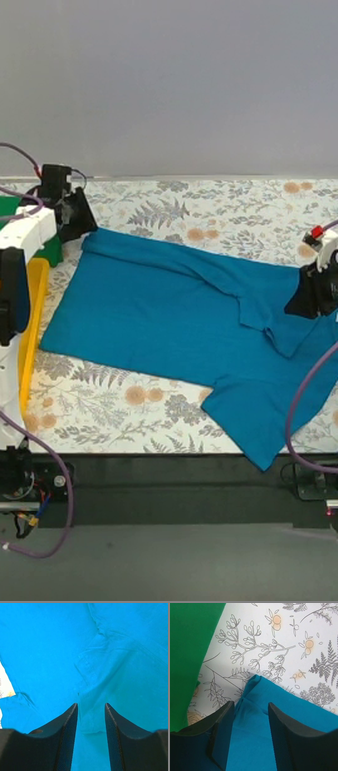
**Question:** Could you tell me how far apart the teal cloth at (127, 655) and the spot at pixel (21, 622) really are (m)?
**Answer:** Approximately 0.240 m.

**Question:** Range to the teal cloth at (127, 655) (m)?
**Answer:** Approximately 0.207 m.

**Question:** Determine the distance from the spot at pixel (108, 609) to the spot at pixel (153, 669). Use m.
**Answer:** Approximately 0.121 m.

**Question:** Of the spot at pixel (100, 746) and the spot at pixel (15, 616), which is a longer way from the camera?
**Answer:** The spot at pixel (15, 616).

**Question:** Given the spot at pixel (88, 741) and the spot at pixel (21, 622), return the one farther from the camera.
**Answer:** The spot at pixel (21, 622).

